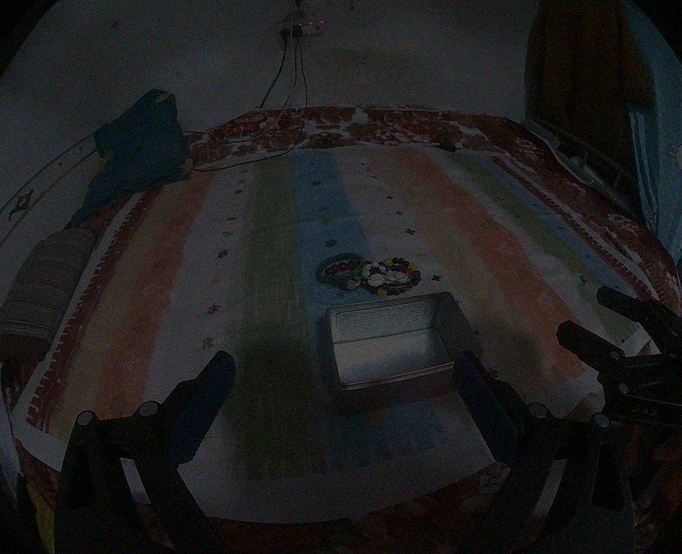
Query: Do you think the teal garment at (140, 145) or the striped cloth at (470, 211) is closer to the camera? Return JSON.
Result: {"answer": "striped cloth"}
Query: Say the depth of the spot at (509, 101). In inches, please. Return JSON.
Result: {"answer_in": 37.8}
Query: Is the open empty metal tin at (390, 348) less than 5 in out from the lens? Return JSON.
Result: {"answer": false}
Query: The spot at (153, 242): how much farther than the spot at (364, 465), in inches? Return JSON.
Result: {"answer_in": 10.2}
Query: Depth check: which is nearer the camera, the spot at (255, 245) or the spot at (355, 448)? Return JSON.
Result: {"answer": "spot at (355, 448)"}
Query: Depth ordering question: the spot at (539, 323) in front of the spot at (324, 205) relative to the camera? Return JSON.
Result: {"answer": true}
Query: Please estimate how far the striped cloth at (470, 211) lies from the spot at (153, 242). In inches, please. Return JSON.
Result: {"answer_in": 27.2}
